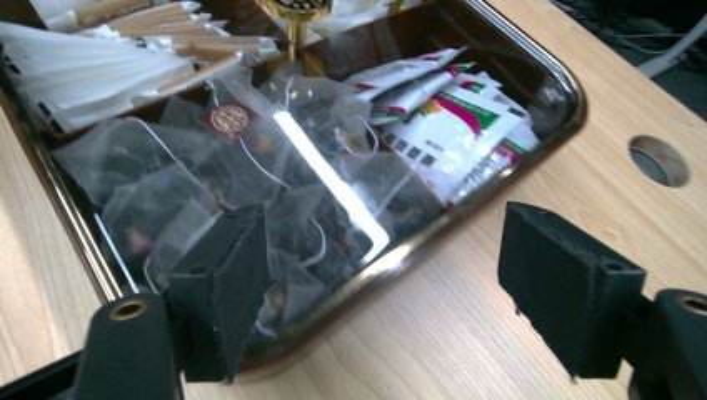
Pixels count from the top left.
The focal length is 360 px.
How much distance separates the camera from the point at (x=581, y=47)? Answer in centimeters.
34.1
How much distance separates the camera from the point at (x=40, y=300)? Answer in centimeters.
16.4
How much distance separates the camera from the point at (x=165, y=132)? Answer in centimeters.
15.4
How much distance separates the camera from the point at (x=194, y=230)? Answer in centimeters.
13.6
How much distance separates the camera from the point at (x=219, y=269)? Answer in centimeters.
6.6
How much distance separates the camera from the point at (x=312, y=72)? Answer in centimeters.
19.1
